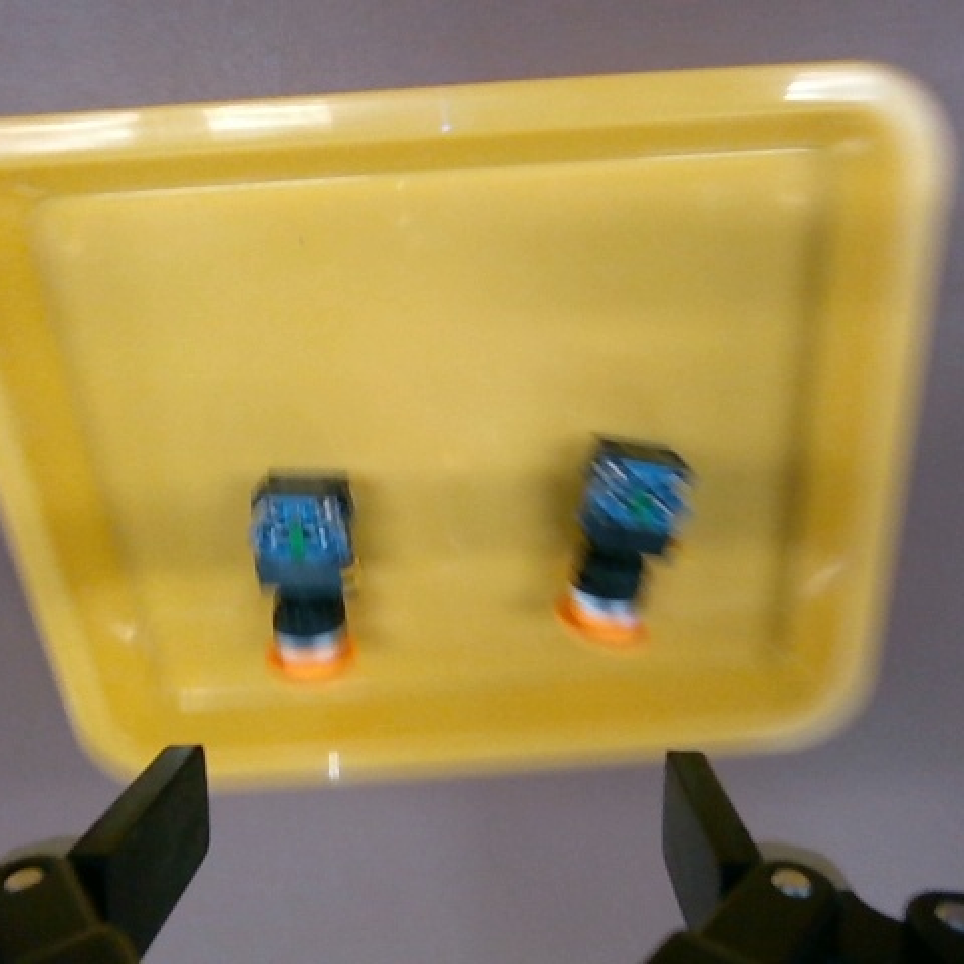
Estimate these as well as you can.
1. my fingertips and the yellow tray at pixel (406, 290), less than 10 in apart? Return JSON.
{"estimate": true}
